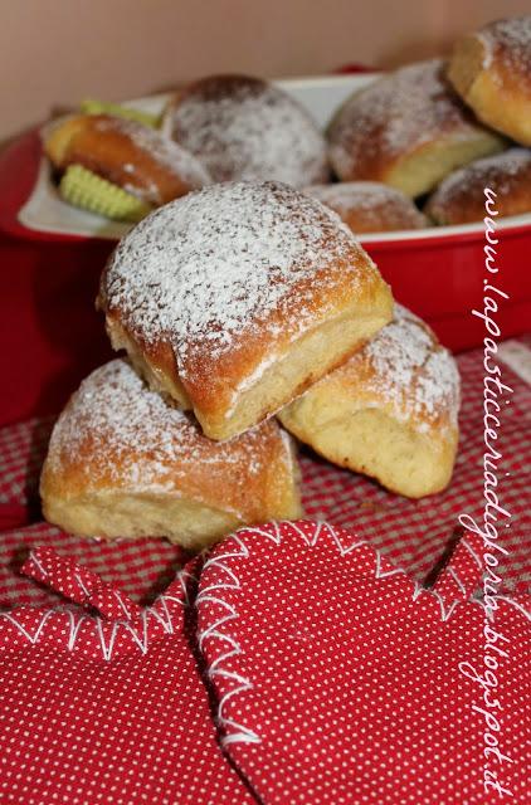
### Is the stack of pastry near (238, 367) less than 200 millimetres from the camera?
No

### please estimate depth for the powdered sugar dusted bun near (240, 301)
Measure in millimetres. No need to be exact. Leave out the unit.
404

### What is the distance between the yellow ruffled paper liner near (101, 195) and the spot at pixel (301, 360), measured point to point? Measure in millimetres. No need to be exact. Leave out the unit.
170

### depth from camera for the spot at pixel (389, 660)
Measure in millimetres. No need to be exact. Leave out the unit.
365

